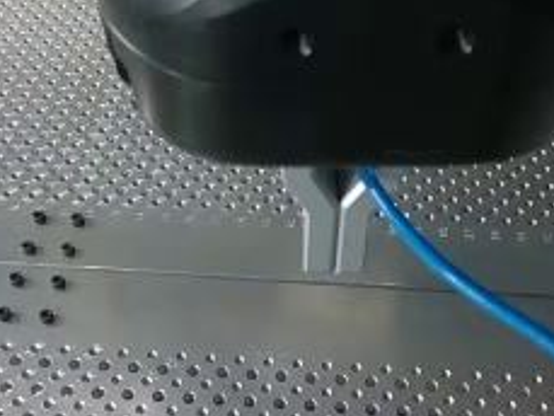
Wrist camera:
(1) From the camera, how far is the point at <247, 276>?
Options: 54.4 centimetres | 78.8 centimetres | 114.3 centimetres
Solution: 54.4 centimetres
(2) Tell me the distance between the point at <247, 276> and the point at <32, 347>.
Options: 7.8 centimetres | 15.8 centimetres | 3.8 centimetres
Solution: 15.8 centimetres
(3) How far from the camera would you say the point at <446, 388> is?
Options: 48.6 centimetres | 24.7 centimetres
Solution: 48.6 centimetres
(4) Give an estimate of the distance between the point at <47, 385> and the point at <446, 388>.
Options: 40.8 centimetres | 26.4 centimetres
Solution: 26.4 centimetres
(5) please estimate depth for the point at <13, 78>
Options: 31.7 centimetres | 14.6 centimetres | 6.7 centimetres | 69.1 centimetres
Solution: 69.1 centimetres
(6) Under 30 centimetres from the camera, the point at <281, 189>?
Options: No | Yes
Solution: No
